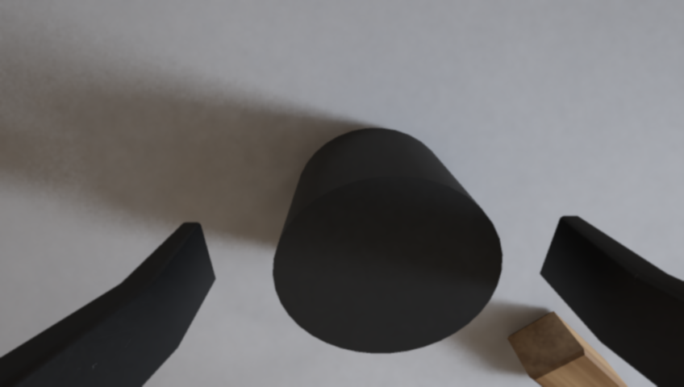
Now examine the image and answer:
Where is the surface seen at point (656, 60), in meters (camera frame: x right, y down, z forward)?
(0.103, -0.044, 0.096)

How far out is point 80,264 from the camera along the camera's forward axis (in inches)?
5.28

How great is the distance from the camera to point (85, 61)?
0.096 m

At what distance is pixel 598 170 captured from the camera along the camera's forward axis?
4.46 inches

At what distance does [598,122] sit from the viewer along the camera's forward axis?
10.5 centimetres

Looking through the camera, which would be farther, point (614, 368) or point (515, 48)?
point (614, 368)

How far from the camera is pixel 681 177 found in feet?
0.376

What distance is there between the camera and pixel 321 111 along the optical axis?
0.340 ft

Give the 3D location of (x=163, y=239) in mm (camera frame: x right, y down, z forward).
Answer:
(-78, 20, 128)

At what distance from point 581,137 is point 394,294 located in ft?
0.300

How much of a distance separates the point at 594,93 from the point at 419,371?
15.8 cm

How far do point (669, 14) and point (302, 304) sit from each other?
142 mm

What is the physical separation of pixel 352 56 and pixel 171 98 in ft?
0.209

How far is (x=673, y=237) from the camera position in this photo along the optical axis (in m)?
0.127

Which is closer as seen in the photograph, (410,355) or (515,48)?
(515,48)

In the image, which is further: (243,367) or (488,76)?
(243,367)

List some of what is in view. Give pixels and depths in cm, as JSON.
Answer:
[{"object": "block", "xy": [560, 355], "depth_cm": 13.2}, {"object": "cylinder", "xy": [384, 247], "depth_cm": 7.5}]

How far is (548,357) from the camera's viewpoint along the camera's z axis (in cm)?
13.5
